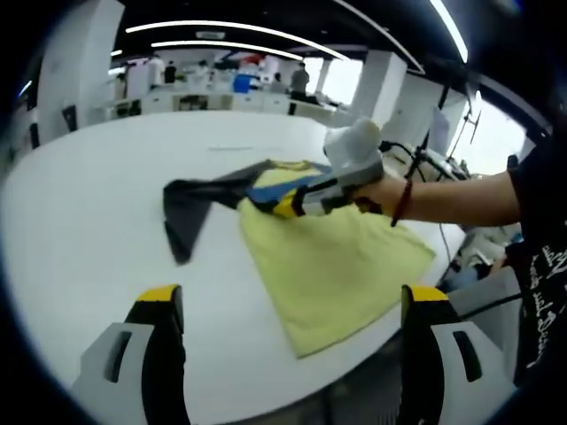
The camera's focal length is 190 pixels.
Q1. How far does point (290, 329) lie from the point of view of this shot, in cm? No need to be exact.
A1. It's about 18 cm away.

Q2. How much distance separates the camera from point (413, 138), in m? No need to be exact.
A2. 3.76 m.

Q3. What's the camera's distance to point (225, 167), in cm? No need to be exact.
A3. 43 cm or so.

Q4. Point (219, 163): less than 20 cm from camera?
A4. No.

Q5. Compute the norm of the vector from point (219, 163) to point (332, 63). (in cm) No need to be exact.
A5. Best guess: 637 cm.

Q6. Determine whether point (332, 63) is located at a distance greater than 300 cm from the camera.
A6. Yes.

